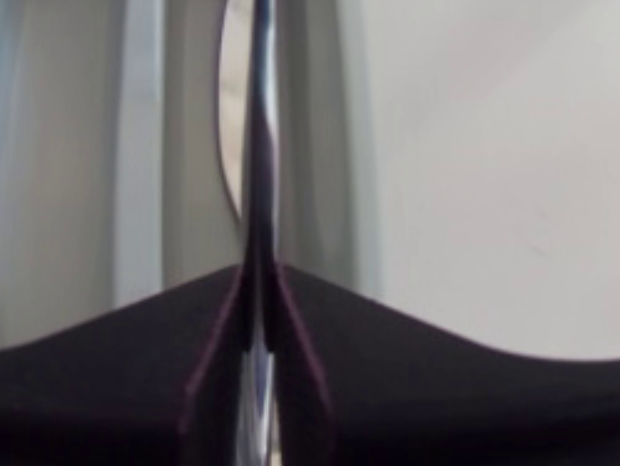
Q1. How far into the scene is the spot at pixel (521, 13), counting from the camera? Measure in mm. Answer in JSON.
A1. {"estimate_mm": 259}

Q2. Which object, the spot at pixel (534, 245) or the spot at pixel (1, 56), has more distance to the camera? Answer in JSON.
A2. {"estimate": "spot at pixel (534, 245)"}

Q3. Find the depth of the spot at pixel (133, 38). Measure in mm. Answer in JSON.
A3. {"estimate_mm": 163}

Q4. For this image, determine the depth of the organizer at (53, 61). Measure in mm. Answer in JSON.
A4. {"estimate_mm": 186}

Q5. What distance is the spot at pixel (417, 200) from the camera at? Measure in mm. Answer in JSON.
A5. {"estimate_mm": 225}

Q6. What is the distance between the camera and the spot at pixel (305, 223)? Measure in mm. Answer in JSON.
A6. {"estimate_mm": 192}

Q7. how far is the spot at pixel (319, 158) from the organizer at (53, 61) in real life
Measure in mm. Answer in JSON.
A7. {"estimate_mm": 105}

